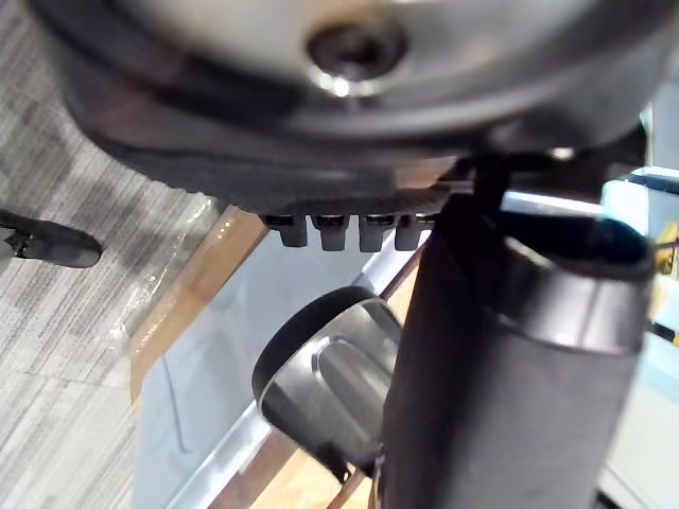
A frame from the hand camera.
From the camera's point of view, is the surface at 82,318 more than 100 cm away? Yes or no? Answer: No.
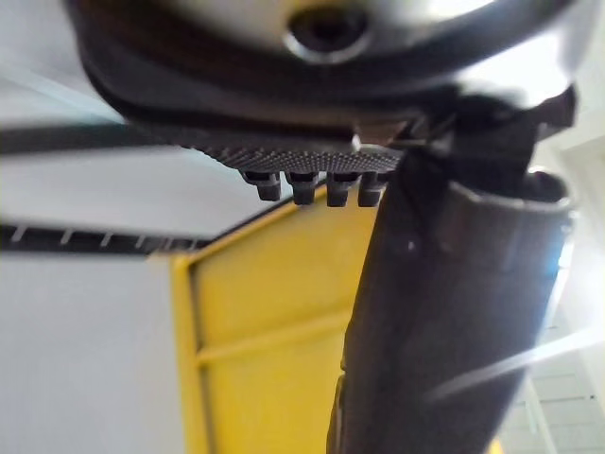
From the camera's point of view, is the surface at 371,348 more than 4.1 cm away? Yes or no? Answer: Yes.
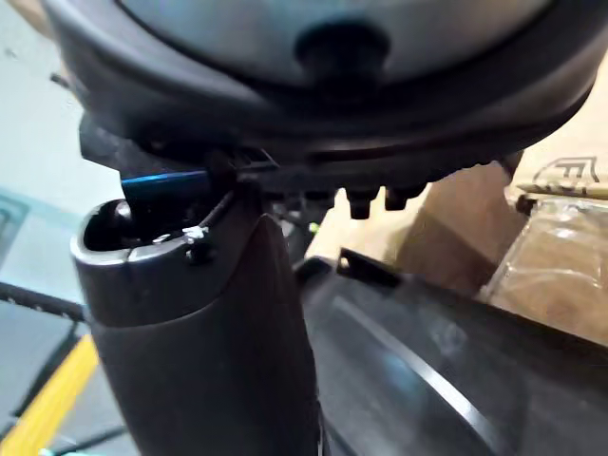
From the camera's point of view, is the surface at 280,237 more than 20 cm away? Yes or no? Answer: No.
